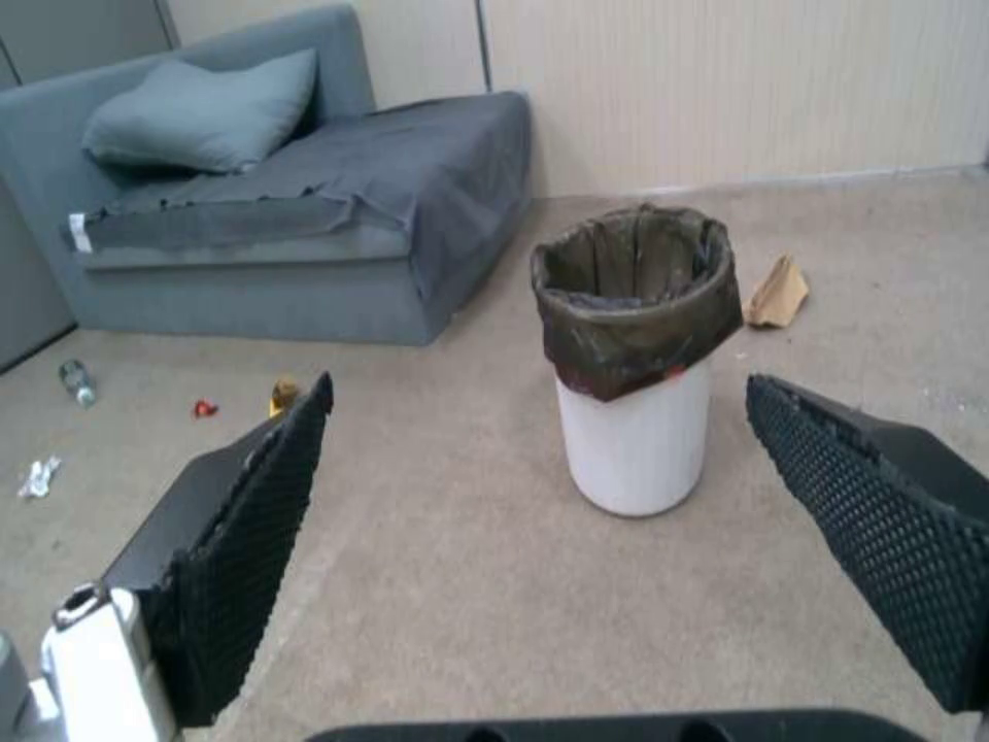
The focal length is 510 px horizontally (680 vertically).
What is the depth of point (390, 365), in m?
1.120
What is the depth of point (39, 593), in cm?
82.6
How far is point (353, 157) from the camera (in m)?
1.252
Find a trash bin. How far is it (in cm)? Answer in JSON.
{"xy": [640, 398], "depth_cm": 61.9}
